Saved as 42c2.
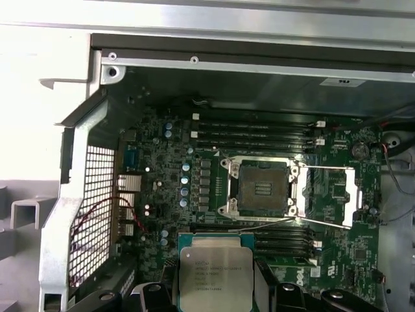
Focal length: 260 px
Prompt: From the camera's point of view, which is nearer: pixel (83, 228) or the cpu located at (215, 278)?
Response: cpu located at (215, 278)

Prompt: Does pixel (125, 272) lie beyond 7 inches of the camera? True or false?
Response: true

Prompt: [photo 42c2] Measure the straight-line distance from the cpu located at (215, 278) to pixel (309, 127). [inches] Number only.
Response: 8.7

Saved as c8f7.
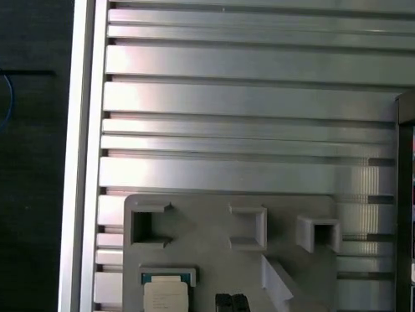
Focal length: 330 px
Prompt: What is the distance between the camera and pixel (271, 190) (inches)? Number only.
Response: 13.5

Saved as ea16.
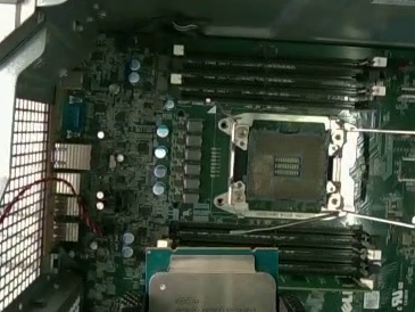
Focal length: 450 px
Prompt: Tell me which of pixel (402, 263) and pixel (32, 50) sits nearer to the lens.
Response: pixel (32, 50)

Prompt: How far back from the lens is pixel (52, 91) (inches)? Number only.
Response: 11.4

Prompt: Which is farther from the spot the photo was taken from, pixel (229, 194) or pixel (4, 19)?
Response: pixel (229, 194)

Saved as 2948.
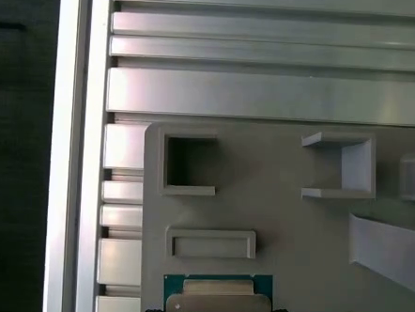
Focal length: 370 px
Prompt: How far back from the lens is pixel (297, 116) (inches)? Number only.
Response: 10.3

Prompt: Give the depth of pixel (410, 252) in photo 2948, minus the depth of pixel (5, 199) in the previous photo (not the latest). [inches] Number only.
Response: -1.9

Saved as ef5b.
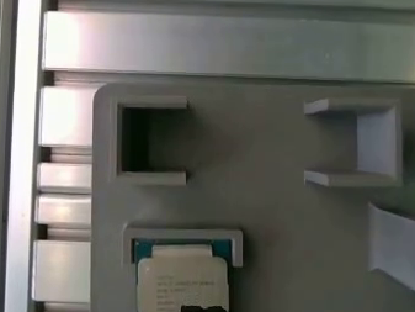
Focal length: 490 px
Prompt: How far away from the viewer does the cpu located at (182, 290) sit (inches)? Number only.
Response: 9.2

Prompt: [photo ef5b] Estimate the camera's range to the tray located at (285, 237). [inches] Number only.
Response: 9.9

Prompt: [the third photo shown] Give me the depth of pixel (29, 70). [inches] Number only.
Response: 7.8

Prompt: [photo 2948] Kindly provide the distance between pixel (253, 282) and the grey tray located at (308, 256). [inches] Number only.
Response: 4.1

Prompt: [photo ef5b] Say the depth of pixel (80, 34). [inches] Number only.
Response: 9.8

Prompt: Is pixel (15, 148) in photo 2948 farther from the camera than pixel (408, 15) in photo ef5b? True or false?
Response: true

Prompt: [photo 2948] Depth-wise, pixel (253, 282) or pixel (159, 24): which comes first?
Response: pixel (253, 282)

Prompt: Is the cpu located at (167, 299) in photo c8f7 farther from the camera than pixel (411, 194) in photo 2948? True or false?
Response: true

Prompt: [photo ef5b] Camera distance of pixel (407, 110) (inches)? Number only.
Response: 10.0

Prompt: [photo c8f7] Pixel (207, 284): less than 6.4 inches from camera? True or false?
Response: false

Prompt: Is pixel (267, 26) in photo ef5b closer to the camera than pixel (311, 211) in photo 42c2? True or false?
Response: true

